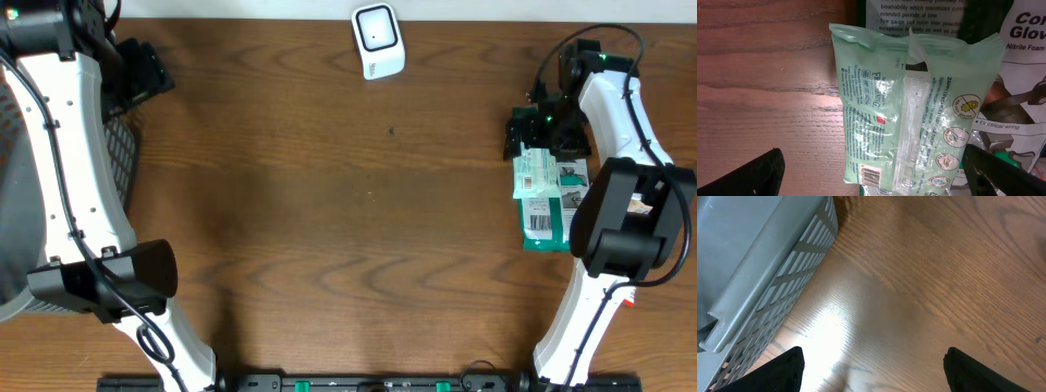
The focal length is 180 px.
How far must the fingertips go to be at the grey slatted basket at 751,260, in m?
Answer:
approximately 0.093 meters
